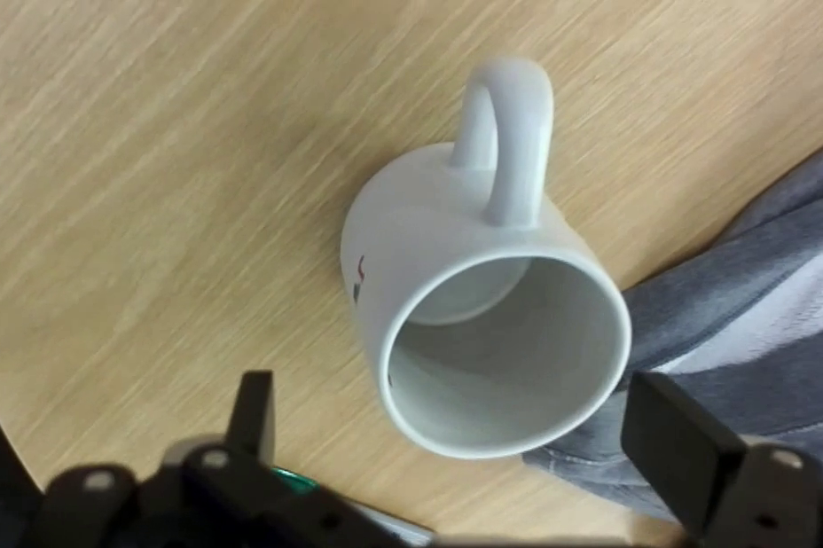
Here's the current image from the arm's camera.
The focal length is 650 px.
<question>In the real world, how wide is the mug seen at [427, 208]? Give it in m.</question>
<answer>0.080 meters</answer>
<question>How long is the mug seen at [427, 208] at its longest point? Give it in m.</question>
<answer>0.131 meters</answer>
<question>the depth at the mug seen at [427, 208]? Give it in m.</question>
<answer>0.229 meters</answer>
